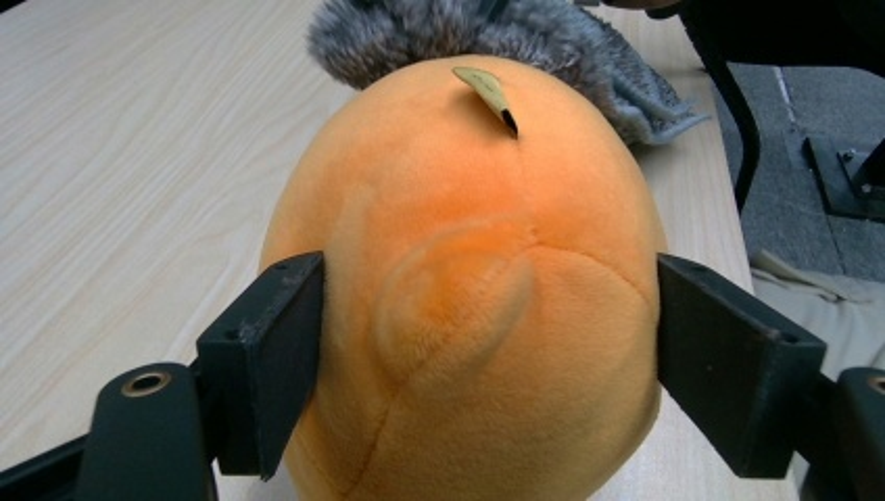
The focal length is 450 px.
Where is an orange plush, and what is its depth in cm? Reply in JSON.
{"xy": [483, 230], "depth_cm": 7.6}
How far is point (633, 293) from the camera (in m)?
0.081
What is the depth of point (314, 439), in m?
0.087
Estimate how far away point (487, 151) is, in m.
0.081
